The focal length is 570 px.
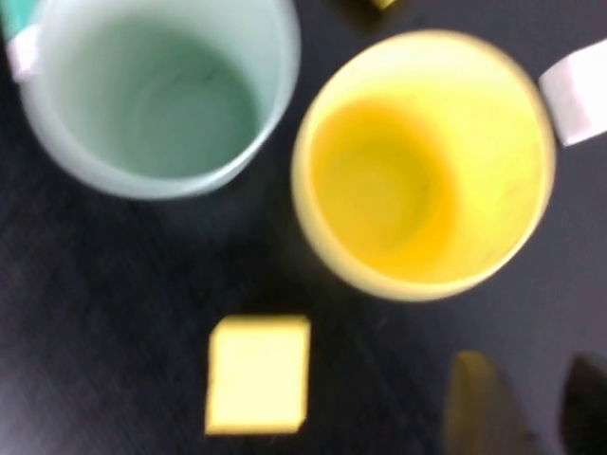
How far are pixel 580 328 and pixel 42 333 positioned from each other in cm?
24.7

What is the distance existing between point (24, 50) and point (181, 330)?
0.138 meters

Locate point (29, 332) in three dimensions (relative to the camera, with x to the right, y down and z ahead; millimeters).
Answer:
(-117, 43, 254)

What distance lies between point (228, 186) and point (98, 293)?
75mm

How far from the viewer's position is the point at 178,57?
0.251m

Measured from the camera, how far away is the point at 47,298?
0.255m

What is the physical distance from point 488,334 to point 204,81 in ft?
0.578

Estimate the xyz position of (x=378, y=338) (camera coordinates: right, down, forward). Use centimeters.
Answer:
(3.8, 4.9, 26.5)

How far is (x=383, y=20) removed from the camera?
271mm

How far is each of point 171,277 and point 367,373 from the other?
0.328 feet

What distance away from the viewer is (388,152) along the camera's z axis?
26.4 cm

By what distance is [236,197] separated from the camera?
0.866ft

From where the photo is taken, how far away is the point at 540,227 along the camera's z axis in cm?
27.5

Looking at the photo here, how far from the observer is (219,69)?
10.28 inches

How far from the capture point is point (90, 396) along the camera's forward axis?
0.254 m

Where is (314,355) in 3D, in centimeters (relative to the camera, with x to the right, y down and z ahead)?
(0.8, 5.6, 26.2)

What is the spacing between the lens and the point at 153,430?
0.255m

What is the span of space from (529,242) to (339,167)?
98 mm
